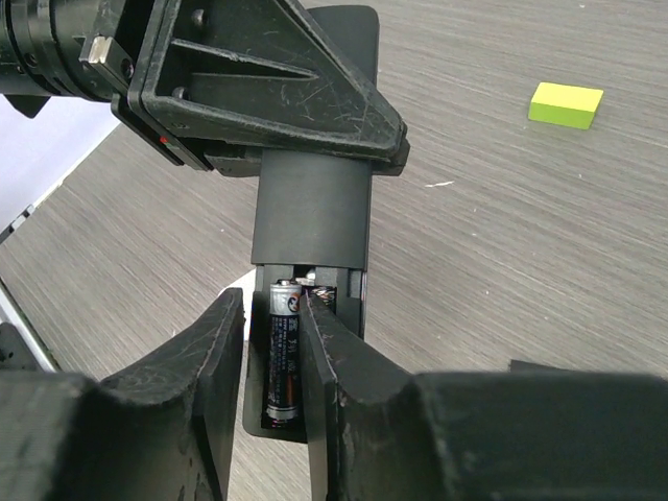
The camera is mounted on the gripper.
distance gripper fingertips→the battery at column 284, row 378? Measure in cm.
approximately 2.5cm
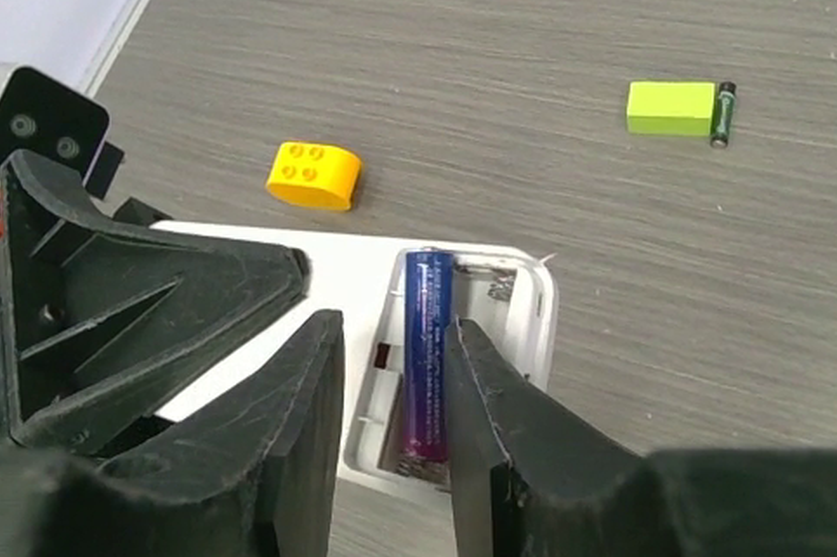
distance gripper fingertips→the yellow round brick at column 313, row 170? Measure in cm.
approximately 36.4cm
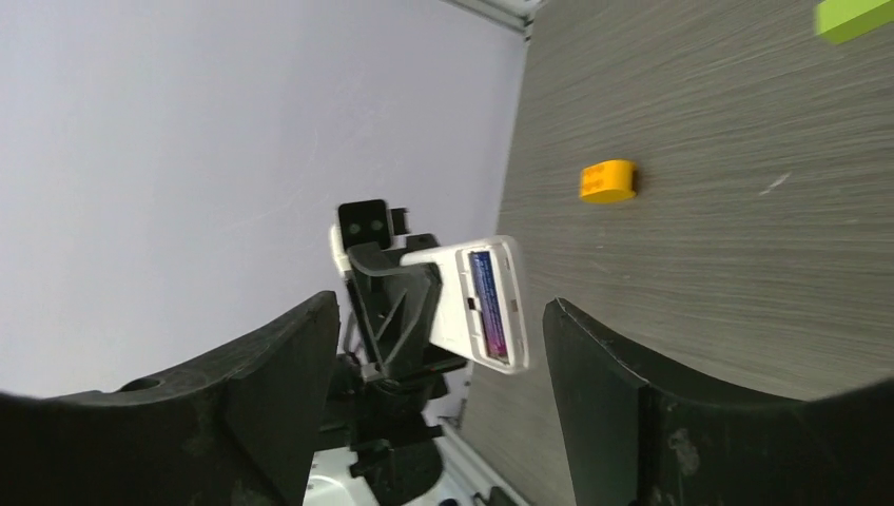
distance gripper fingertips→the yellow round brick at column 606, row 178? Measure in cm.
approximately 37.4cm
